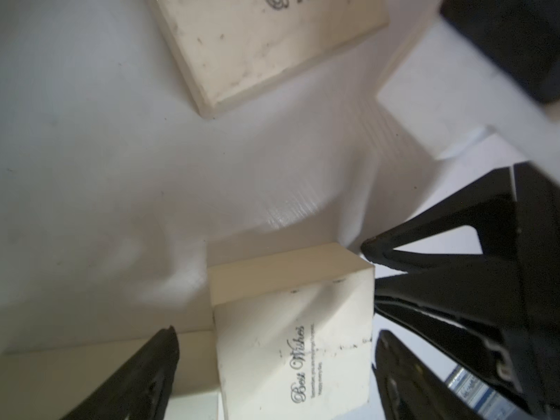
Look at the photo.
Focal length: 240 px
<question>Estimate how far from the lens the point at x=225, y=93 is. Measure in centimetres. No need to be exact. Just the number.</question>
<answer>8</answer>
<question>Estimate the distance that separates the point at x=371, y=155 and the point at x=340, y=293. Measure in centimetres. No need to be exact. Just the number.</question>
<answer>8</answer>
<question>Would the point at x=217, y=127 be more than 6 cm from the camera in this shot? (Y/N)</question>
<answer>Y.</answer>
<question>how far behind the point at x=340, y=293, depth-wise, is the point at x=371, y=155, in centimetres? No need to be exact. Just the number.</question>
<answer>3</answer>
